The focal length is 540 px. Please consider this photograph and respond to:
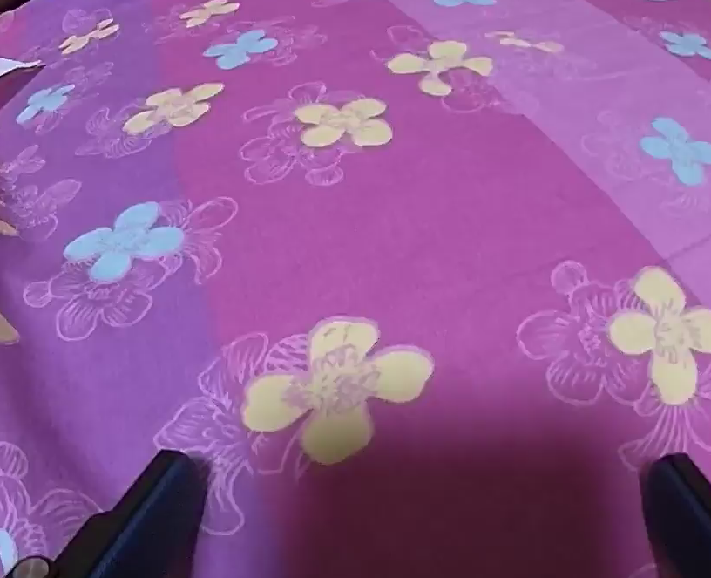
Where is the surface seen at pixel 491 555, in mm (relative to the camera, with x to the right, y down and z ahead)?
(28, 56, 99)

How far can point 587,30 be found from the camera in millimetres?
244

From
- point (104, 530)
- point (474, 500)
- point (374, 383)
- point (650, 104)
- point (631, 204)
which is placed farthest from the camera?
point (650, 104)

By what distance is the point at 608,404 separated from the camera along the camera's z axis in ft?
0.385

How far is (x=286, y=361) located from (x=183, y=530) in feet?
0.166

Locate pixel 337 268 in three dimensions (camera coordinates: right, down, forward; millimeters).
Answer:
(-5, -6, 152)

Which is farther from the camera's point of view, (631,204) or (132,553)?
(631,204)

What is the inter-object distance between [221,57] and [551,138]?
165 mm

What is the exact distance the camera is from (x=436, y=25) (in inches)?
9.80

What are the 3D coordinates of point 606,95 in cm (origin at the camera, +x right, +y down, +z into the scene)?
(10.6, -8.5, 20.1)

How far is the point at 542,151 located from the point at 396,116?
2.24 inches

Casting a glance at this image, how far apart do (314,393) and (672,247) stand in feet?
0.384

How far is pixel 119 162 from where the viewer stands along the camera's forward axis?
198 millimetres

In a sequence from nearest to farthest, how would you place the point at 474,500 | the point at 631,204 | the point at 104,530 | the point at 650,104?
the point at 104,530 < the point at 474,500 < the point at 631,204 < the point at 650,104

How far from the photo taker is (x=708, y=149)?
176 mm

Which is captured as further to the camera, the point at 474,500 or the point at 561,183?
the point at 561,183

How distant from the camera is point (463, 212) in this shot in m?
0.162

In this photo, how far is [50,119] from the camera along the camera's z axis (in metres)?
0.232

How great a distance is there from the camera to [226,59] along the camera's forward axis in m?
0.242

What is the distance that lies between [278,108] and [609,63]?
0.157m

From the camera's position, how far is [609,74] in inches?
8.39

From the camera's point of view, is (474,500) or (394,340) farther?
(394,340)

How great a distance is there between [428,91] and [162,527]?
18.4 centimetres
